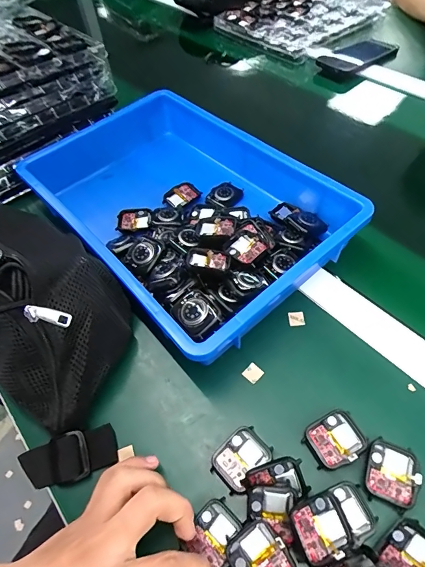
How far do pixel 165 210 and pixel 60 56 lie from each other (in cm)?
25.9

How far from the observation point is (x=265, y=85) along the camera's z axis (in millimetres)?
1133

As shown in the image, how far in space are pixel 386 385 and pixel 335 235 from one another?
5.79 inches

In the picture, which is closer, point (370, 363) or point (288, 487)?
point (288, 487)

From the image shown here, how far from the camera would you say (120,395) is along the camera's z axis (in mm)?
347

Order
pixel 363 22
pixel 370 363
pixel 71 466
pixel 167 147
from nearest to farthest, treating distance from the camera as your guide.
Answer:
pixel 71 466, pixel 370 363, pixel 167 147, pixel 363 22

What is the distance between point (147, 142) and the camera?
0.563 meters

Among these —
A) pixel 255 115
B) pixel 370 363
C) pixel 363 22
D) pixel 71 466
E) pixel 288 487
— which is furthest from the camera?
pixel 255 115

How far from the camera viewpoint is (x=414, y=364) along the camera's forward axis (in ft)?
1.215

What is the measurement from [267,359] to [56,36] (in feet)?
1.789

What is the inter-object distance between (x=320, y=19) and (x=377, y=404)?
2.633 ft

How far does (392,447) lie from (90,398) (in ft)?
0.847

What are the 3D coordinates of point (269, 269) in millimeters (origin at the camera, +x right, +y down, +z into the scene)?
(59, -14, 376)

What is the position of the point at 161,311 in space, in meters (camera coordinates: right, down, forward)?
(-0.045, 0.025, 0.324)

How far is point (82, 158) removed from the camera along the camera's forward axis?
0.509 metres

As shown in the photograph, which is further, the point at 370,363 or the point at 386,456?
the point at 370,363

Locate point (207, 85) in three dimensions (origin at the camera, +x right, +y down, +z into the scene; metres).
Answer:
(-0.015, -0.592, 1.088)

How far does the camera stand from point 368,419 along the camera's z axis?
31.3 cm

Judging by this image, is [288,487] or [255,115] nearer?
[288,487]

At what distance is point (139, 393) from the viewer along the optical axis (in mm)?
346

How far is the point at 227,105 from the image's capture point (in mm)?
1179

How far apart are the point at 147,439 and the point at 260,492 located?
105 millimetres

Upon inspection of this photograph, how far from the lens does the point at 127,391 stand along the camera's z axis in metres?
0.350
